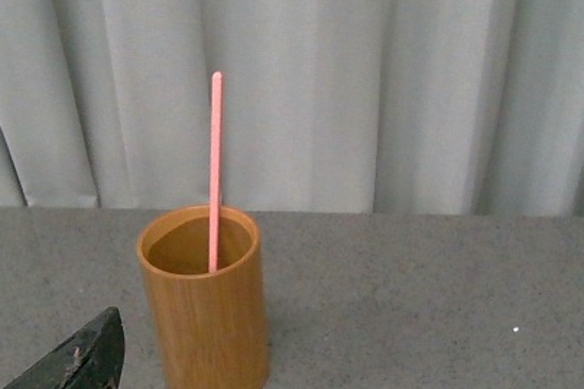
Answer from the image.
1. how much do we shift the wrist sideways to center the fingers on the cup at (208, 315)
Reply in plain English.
About 0.067 meters to the left, I think.
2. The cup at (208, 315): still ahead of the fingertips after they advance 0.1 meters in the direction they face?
Yes
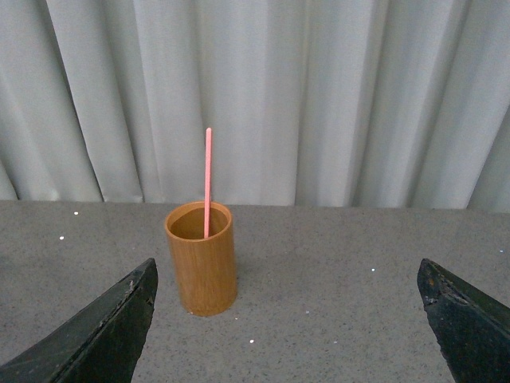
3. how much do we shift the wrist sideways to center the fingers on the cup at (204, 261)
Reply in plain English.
About 0.067 meters to the left, I think.
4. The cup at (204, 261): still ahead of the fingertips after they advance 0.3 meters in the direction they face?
No
